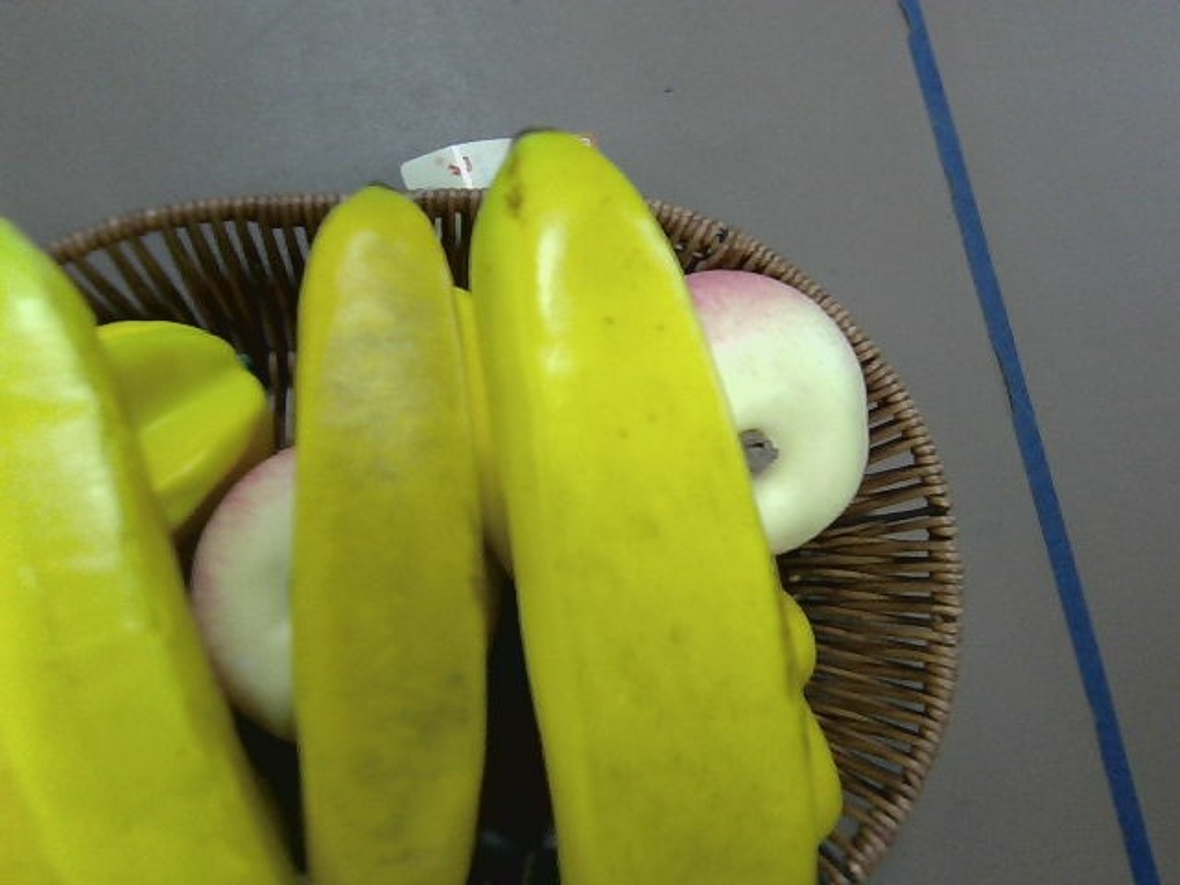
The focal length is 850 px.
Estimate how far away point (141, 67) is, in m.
0.287
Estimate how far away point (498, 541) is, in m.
0.184
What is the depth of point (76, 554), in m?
0.159
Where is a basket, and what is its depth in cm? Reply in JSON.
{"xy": [214, 266], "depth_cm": 24.6}
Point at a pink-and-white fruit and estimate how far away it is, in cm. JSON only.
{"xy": [788, 367], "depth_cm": 21.3}
